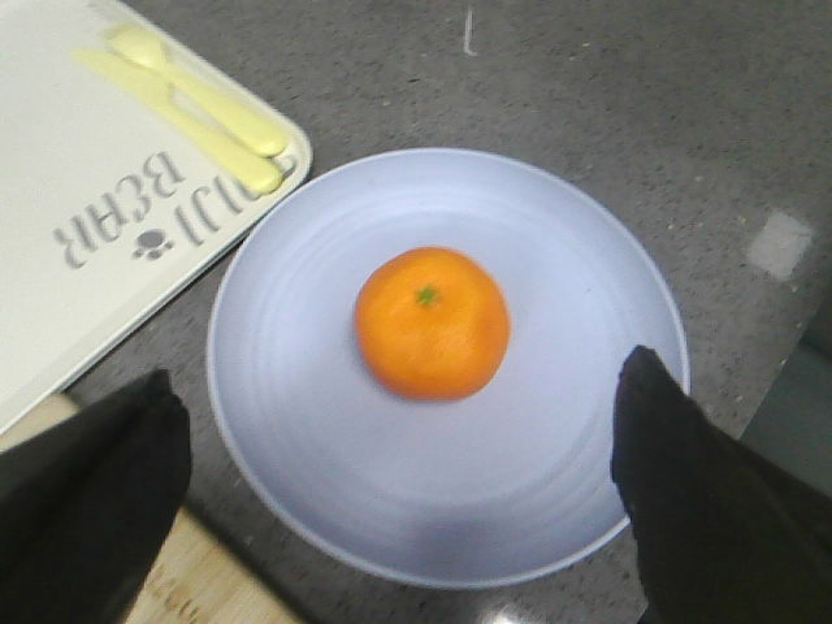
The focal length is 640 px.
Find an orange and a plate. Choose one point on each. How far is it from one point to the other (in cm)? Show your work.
Orange: at (432, 312), depth ≈ 27.3 cm
Plate: at (481, 490), depth ≈ 29.9 cm
Gap across the image ≈ 8.8 cm
Depth gap = 29.9 − 27.3 = 2.6 cm
Distance = √(gap across the image² + depth gap²) = √(8.8² + 2.6²) = 9.2 cm
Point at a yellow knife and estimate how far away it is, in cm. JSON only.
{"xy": [258, 174], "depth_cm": 36.7}
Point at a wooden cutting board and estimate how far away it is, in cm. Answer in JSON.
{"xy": [198, 584], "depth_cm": 26.4}
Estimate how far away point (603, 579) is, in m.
0.28
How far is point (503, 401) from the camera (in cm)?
31.9
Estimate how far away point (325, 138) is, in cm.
39.4
